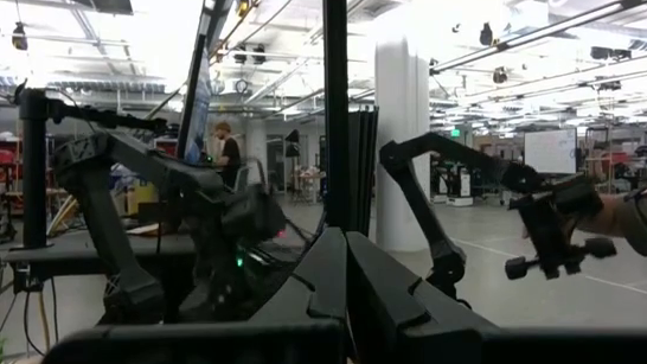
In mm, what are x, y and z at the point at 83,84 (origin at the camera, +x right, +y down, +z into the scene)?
(-2967, -1201, 4619)

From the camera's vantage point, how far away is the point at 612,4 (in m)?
3.972

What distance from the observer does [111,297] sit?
57.3 centimetres

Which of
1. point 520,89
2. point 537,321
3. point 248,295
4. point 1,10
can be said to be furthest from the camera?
point 520,89

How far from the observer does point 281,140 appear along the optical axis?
198.27 inches

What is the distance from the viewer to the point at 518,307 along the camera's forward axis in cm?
281.3

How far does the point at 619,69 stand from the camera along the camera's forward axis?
4870 millimetres

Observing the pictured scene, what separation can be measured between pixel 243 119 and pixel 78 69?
2.063 metres

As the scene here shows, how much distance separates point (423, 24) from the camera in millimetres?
4117

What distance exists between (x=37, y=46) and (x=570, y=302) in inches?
237.40

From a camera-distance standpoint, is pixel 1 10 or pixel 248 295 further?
pixel 1 10

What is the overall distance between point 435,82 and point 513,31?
1.087 metres

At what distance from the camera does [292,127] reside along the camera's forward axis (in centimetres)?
507.0

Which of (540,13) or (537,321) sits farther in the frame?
(540,13)

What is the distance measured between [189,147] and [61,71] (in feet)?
15.778

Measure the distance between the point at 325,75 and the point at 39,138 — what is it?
0.751 meters

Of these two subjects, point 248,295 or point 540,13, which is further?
point 540,13

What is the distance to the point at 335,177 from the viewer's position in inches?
26.99

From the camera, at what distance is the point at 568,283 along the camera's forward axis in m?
3.218

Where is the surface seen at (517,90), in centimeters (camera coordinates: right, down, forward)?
(254.4, -120.2, 508.1)

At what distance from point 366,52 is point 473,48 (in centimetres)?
147.0

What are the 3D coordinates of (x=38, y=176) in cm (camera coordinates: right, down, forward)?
(-71.0, -1.5, 92.8)

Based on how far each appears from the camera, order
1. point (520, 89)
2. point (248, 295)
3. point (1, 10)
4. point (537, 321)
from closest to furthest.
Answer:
point (248, 295) → point (537, 321) → point (1, 10) → point (520, 89)
